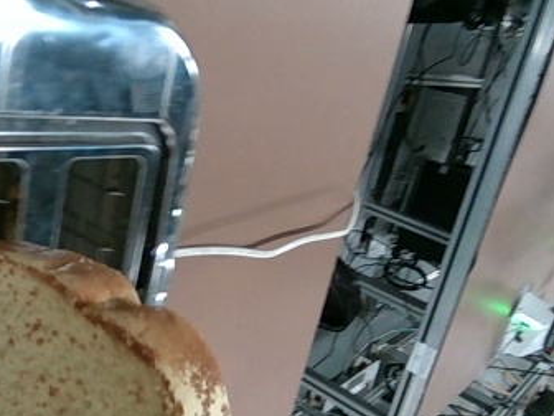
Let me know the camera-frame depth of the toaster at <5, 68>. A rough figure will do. about 18 centimetres
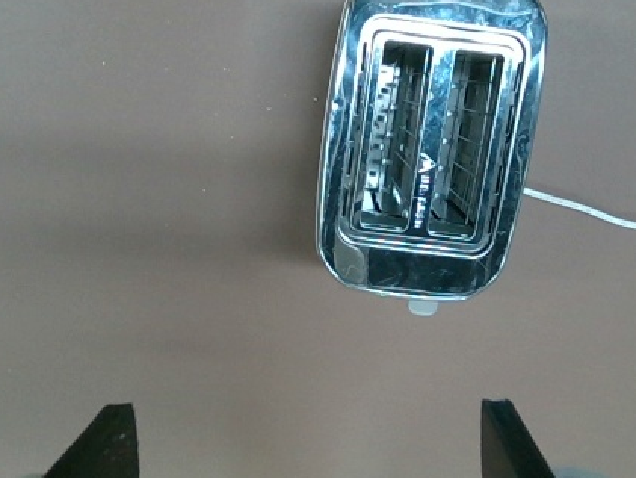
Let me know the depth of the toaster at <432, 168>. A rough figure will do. about 43 centimetres
